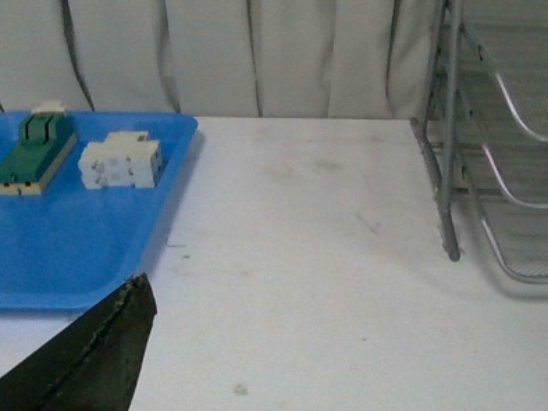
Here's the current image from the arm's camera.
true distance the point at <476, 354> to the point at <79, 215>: 0.393 metres
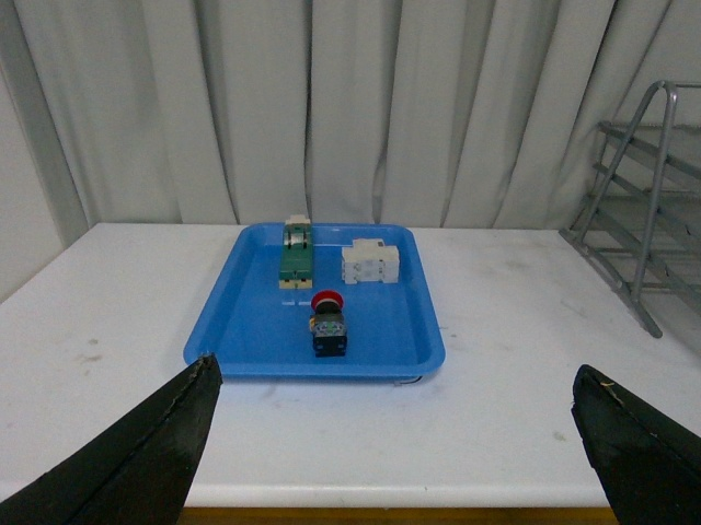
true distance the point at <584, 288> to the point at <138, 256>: 0.650 metres
